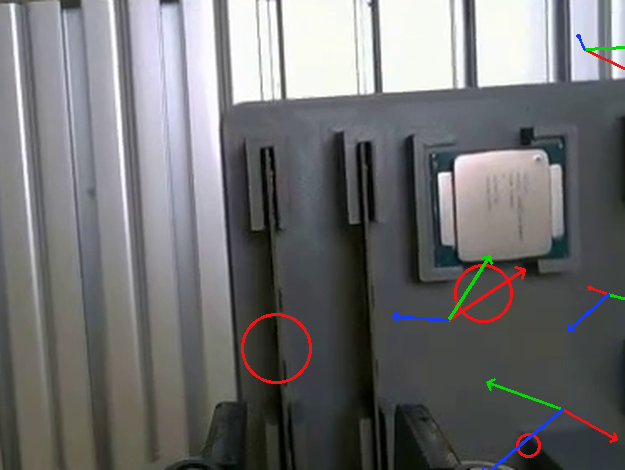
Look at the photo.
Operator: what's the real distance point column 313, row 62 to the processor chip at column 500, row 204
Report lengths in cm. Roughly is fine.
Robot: 9
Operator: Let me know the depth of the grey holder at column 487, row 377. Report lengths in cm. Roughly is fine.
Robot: 28
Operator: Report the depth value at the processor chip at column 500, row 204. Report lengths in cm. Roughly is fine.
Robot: 26
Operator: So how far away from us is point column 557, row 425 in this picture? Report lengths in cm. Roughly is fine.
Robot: 28
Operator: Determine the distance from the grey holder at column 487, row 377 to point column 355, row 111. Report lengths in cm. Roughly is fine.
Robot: 12
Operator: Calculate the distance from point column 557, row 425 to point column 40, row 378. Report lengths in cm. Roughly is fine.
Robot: 22
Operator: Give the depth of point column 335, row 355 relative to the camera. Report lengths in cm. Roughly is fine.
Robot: 27
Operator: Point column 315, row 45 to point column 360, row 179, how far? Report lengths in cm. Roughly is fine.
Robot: 6
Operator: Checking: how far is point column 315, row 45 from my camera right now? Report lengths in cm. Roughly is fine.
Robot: 27
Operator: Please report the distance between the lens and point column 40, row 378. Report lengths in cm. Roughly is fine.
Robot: 27
